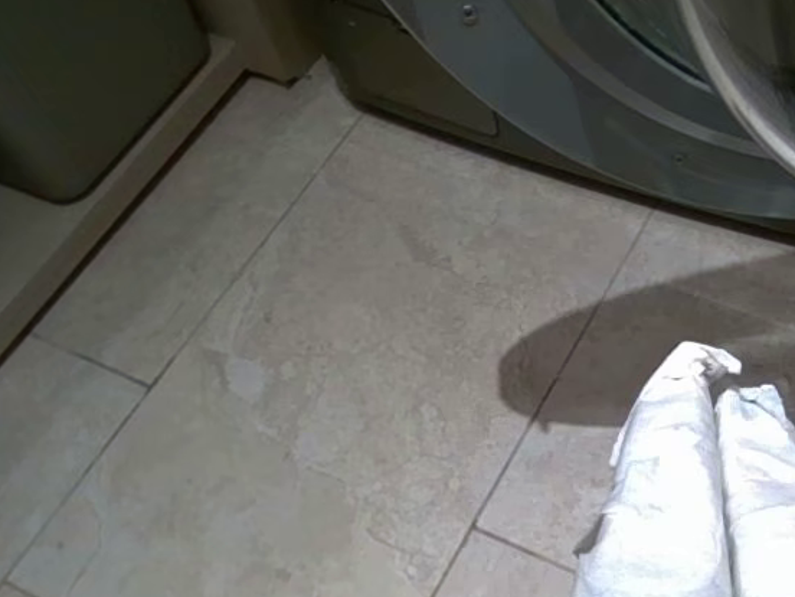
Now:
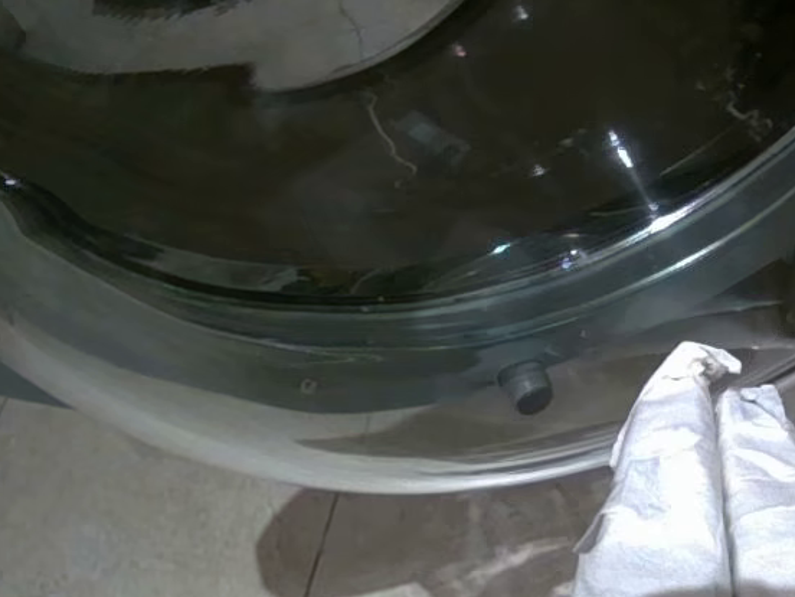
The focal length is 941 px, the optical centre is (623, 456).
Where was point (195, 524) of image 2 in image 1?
[450, 328]
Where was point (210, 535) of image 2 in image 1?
[462, 342]
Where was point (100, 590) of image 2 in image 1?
[357, 364]
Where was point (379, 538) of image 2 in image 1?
[611, 381]
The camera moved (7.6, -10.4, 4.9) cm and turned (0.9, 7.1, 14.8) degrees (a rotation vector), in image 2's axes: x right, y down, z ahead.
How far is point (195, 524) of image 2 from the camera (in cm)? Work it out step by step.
Match in image 1: (450, 328)
Lens distortion: small
Corrected for the turn = (450, 328) rotated by (-0.9, -7.1, -14.8) degrees = (301, 404)
Parallax in y = 404 - 524 = -120 px
Pixels from centre = 404 - 456 = -52 px
Depth = (focal length * move down - pixels from centre * move ahead) / parallax = (941 * (-10.4) - (-52) * 4.9) / (-120) = (-9786.4 - (-254.8)) / (-120) = -9531.6 / (-120) = 79.4 cm
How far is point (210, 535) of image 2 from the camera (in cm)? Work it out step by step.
Match in image 1: (462, 342)
Lens distortion: small
Corrected for the turn = (462, 342) rotated by (-0.9, -7.1, -14.8) degrees = (317, 415)
Parallax in y = 415 - 535 = -120 px
Pixels from centre = 415 - 456 = -41 px
Depth = (focal length * move down - pixels from centre * move ahead) / parallax = (941 * (-10.4) - (-41) * 4.9) / (-120) = (-9786.4 - (-200.9)) / (-120) = -9585.5 / (-120) = 79.9 cm
